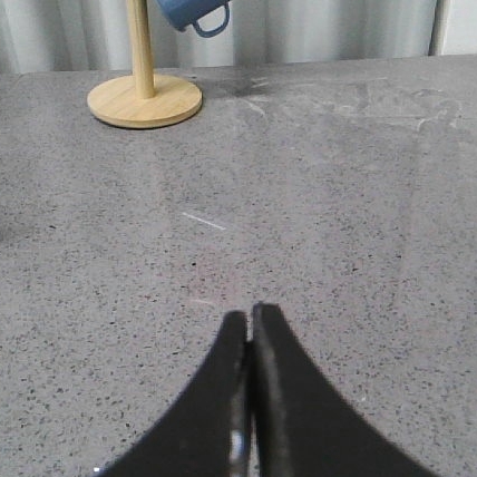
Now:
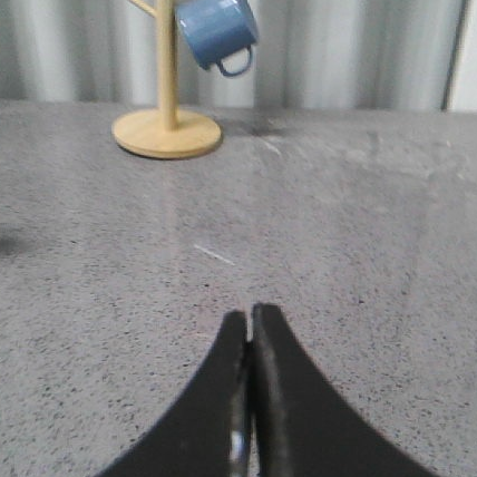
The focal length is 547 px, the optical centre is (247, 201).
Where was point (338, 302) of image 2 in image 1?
[331, 272]
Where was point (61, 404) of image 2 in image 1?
[47, 406]
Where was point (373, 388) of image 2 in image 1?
[371, 362]
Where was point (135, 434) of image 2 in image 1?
[126, 433]
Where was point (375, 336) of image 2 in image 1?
[370, 305]
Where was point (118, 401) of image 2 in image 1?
[107, 399]
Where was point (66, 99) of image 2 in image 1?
[39, 70]
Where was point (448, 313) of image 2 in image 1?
[445, 275]
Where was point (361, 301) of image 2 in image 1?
[355, 268]
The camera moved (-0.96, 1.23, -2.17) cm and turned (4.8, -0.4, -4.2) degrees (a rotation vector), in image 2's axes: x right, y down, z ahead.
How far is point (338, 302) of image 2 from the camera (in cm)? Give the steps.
Same point in image 1: (331, 272)
Lens distortion: small
Corrected for the turn = (331, 272) rotated by (-4.8, 0.4, 4.2) degrees = (329, 326)
Shift in y = 326 - 302 = 24 px
Pixels from centre = 326 - 201 = 125 px
Depth = (focal length × move down - pixels from centre × move ahead) / shift = (547 × 1.23 - 125 × (-2.17)) / 24 = (672.81 - (-271.25)) / 24 = 944.06 / 24 = 39.3 cm
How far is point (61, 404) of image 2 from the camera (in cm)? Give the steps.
Same point in image 1: (47, 406)
Lens distortion: small
Corrected for the turn = (47, 406) rotated by (-4.8, 0.4, 4.2) degrees = (28, 444)
Shift in y = 444 - 404 = 40 px
Pixels from centre = 444 - 201 = 243 px
Depth = (focal length × move down - pixels from centre × move ahead) / shift = (547 × 1.23 - 243 × (-2.17)) / 40 = (672.81 - (-527.31)) / 40 = 1200.12 / 40 = 30.0 cm
